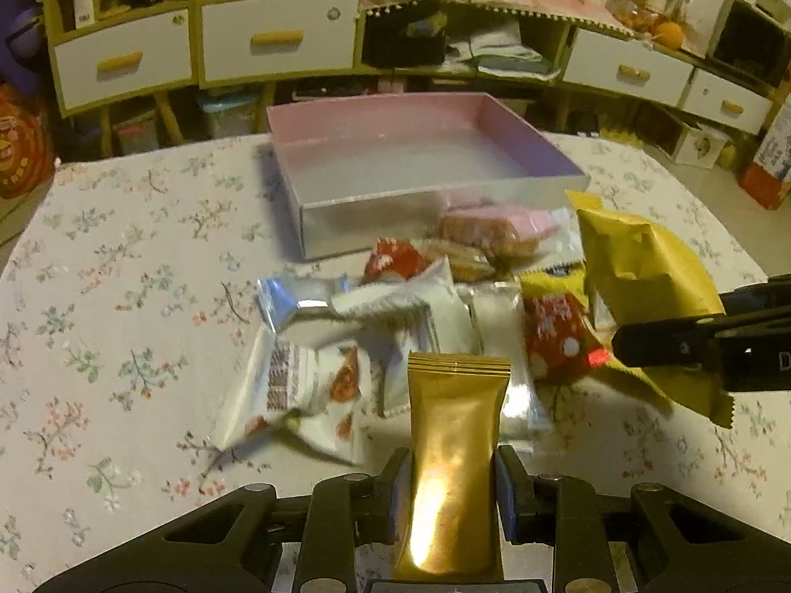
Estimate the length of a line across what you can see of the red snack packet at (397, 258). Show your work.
Physical size ≈ 3.5 cm
Endpoints: (368, 260), (424, 257)
Apparent size = √((424 − 368)² + (260 − 257)²) = 56 px
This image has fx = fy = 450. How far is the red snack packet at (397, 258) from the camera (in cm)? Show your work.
Distance from the camera = focal length × physical size ÷ apparent size = 450 × 3.5 ÷ 56 = 28.1 cm
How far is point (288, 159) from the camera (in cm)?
39.1
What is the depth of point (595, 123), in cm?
110.7
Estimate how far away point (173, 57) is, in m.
0.721
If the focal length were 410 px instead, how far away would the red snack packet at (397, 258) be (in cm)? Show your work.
Distance from the camera = focal length × physical size ÷ apparent size = 410 × 3.5 ÷ 56 = 25.6 cm
